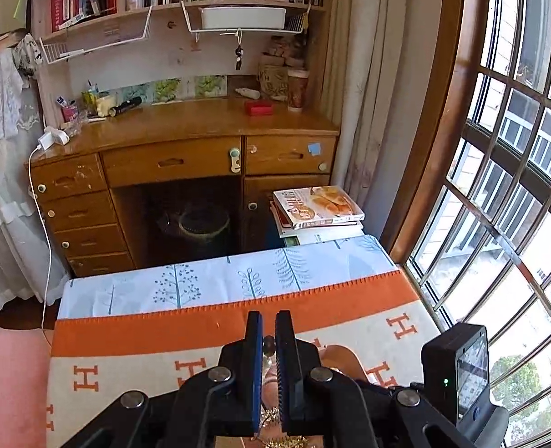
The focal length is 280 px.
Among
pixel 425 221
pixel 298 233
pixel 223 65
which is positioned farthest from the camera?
pixel 223 65

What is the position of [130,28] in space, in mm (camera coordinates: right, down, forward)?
(-617, -889, 891)

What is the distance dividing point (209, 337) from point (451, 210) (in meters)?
0.980

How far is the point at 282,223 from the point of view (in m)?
0.832

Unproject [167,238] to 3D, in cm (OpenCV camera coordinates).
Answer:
(-50.6, 6.1, 124.1)

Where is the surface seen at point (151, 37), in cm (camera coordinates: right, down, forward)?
(-55.9, -89.5, 100.3)

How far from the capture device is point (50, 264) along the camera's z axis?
0.946 metres

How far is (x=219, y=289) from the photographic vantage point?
467 millimetres

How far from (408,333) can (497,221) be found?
0.470m

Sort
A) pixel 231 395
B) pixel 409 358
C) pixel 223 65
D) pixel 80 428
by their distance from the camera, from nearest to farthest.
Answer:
1. pixel 231 395
2. pixel 80 428
3. pixel 409 358
4. pixel 223 65

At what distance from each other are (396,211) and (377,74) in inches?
18.93

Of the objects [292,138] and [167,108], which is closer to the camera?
[292,138]

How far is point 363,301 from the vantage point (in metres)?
0.464

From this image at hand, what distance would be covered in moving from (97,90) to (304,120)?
1.010 metres

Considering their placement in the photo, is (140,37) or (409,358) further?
(140,37)

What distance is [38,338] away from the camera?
0.463 meters

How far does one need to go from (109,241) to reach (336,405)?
119.8 cm

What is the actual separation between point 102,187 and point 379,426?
41.88 inches

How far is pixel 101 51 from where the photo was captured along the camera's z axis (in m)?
0.954

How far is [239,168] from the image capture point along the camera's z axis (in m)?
0.968

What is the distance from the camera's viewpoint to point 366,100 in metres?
0.872

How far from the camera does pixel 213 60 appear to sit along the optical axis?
1.161 m

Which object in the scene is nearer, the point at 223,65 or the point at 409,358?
the point at 409,358
